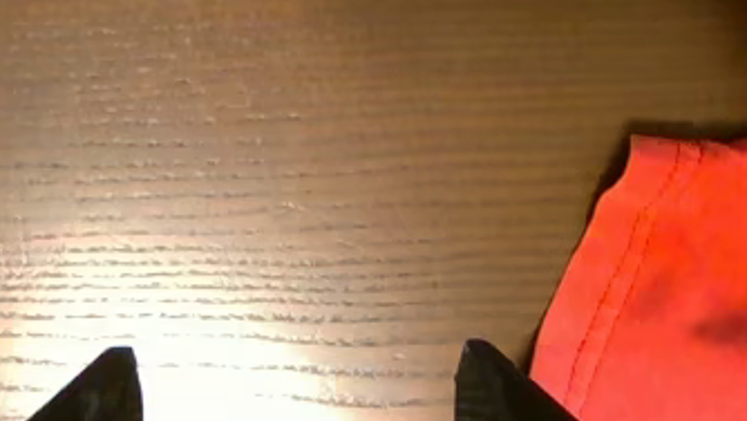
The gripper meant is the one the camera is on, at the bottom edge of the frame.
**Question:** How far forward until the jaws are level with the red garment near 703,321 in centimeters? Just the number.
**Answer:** 9.9

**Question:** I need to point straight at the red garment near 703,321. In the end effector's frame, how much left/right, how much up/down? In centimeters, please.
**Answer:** right: 12.0 and down: 6.6

